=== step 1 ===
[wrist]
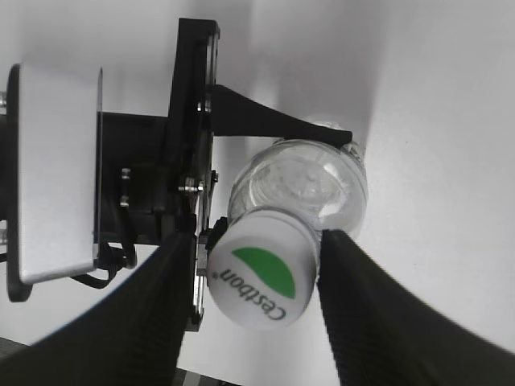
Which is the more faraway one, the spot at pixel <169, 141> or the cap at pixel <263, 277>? The spot at pixel <169, 141>.
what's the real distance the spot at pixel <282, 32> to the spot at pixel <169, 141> Around 0.134 meters.
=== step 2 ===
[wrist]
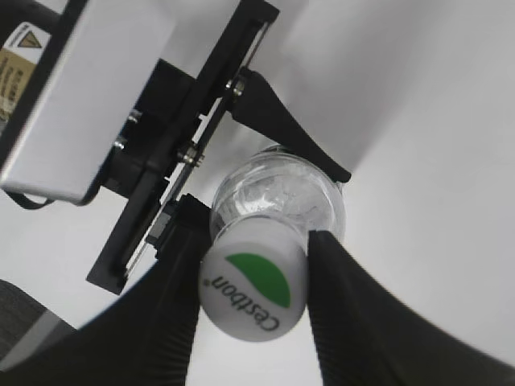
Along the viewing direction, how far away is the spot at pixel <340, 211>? Around 0.171 meters.
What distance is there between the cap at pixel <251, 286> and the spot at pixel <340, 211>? Around 0.076 meters.
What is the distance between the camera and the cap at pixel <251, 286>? Around 0.106 meters.
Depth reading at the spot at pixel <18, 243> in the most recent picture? Around 0.343 meters.
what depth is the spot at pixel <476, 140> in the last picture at Around 0.264 meters.
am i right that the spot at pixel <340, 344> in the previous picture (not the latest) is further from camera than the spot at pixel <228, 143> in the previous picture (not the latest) No.
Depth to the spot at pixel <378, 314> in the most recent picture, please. Around 0.076 meters.
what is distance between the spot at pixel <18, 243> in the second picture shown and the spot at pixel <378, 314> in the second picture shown Around 0.353 meters.
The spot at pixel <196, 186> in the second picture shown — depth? Around 0.304 meters.
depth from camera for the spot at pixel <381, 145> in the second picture Around 0.275 meters.
